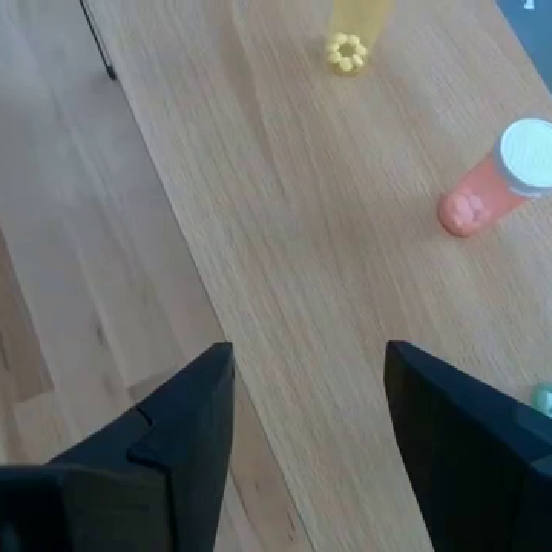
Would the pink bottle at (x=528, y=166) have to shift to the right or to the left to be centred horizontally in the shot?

Left.

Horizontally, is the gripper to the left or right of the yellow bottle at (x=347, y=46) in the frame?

Left.

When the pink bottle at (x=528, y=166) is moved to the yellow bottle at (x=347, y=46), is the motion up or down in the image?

Up.

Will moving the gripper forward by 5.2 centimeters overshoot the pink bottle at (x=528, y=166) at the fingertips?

No.

